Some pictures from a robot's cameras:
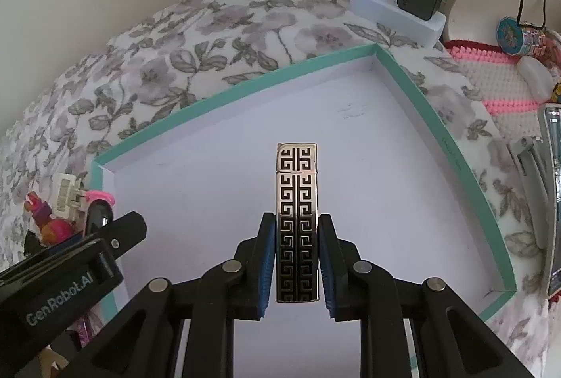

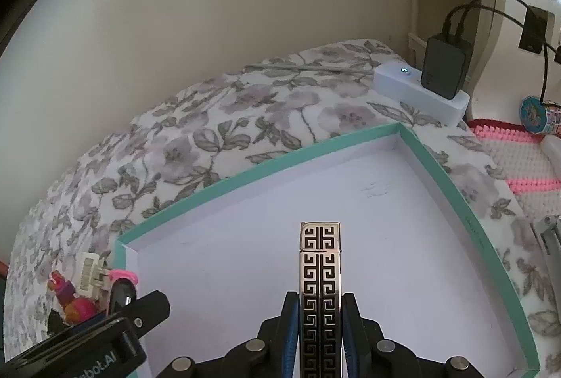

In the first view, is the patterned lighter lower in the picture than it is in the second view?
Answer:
No
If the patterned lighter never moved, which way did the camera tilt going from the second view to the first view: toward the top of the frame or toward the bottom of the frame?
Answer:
Toward the bottom of the frame
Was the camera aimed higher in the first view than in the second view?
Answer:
No
